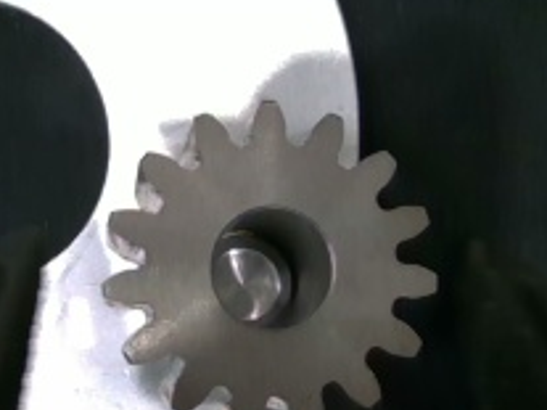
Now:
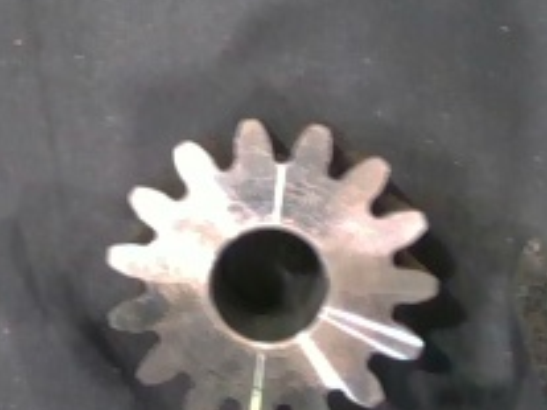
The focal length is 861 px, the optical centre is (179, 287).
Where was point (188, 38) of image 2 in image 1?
out of view
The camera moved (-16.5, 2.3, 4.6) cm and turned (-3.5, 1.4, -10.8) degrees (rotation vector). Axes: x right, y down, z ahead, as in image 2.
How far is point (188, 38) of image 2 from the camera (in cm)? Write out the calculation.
In image 1: out of view, so can't triangulate
Estimated depth: about 13.0 cm
